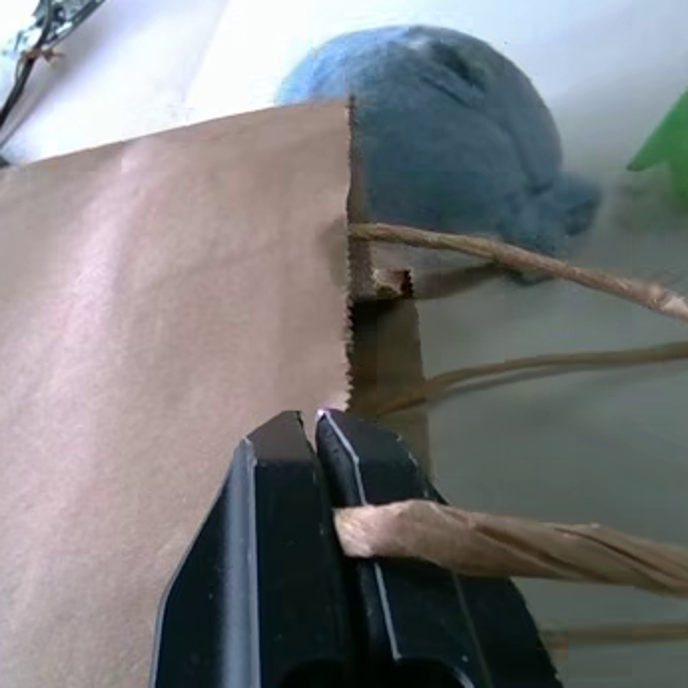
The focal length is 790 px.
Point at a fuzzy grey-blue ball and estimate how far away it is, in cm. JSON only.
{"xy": [459, 126], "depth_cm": 20.4}
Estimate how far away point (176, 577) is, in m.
0.069
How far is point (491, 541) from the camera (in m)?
0.065
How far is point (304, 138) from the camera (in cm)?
17.7
